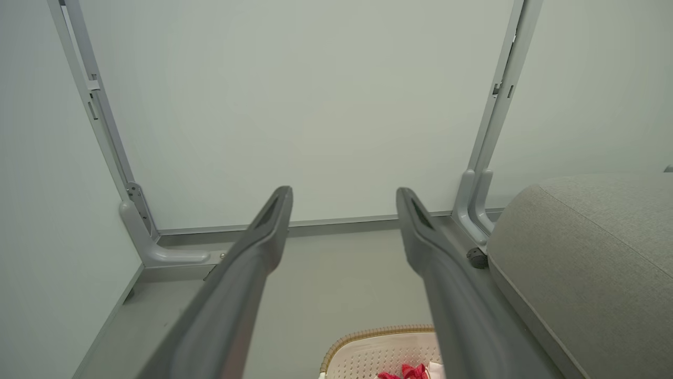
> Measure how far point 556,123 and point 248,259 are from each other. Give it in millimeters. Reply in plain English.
A string stretched from point 556,123 to point 248,259 would measure 1032 mm.
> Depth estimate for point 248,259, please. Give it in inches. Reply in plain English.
The camera is separated from point 248,259 by 2.9 in.
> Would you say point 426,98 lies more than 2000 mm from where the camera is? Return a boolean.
False
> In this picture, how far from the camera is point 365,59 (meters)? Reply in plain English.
The estimated depth of point 365,59 from the camera is 0.611 m.
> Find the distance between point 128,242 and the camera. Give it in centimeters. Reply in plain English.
The distance between the lens and point 128,242 is 56.4 cm.
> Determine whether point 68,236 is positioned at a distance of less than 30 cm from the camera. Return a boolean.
False
